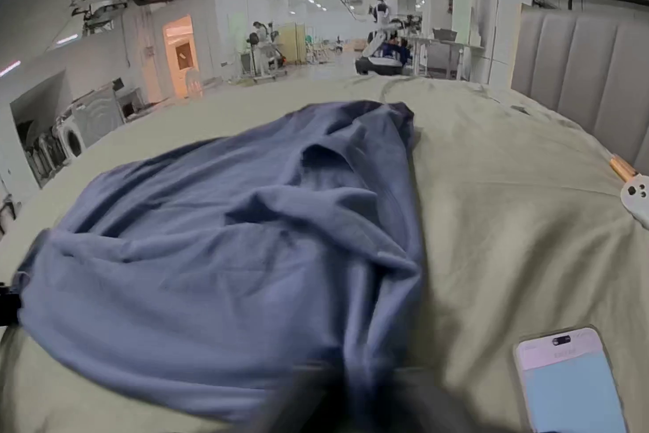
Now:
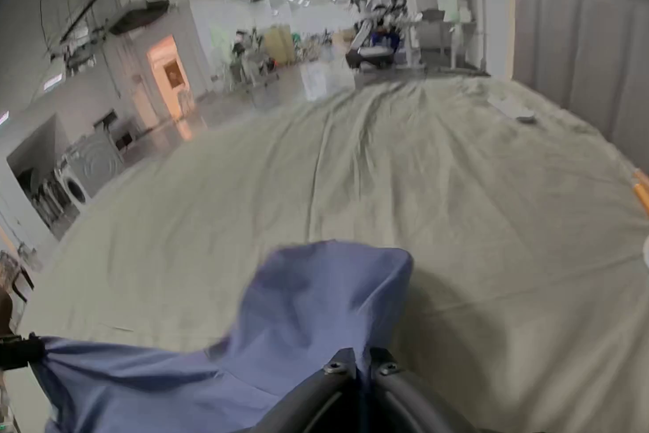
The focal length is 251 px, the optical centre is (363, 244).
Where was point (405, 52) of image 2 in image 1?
[413, 68]
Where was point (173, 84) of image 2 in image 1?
[181, 65]
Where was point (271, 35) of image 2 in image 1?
[286, 32]
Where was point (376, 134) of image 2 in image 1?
[391, 98]
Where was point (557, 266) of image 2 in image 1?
[543, 179]
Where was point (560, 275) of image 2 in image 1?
[547, 184]
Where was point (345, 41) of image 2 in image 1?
[356, 51]
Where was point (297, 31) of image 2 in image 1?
[310, 33]
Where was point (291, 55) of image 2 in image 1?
[301, 55]
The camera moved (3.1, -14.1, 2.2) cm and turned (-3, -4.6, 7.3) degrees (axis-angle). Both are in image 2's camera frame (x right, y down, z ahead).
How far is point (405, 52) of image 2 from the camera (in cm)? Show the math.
Same point in image 1: (413, 68)
Lens distortion: too large to triangulate
Depth by eye: about 339.5 cm
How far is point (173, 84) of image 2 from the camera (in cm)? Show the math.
Same point in image 1: (181, 65)
Lens distortion: too large to triangulate
Depth by eye: about 457.8 cm
